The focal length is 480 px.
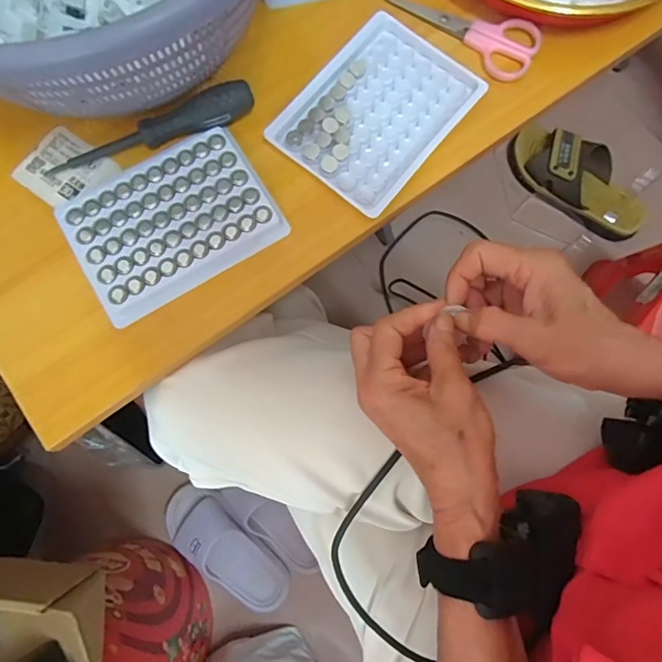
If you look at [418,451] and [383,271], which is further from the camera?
[383,271]

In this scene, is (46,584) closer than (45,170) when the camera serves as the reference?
No

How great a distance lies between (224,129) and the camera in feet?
1.08

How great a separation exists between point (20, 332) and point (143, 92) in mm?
165

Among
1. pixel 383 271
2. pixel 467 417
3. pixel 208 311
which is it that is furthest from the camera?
pixel 383 271

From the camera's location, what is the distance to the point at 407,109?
13.32 inches

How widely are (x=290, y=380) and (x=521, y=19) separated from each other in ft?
1.03

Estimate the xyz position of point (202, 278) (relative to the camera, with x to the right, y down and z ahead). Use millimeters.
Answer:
(-82, -34, 307)

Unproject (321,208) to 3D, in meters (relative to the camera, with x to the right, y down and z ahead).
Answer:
(-0.007, -0.083, 0.325)

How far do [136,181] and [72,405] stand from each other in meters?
0.15

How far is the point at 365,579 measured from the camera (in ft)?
1.14

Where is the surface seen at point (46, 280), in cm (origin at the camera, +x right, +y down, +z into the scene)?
(-18.2, -3.3, 30.8)

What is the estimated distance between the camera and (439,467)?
250mm

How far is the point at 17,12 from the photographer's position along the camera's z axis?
0.987 feet

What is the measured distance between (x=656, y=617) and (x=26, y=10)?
0.47 metres

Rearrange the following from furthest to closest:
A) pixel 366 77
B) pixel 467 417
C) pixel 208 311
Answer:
1. pixel 366 77
2. pixel 208 311
3. pixel 467 417

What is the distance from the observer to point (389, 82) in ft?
1.13

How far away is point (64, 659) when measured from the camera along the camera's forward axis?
1.284 ft

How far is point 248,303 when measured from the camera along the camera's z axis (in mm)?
313

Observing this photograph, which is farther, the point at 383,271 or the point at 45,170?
the point at 383,271

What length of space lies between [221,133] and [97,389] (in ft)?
0.61

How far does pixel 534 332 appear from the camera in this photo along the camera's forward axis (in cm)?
27.0

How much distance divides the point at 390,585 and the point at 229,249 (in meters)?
0.26
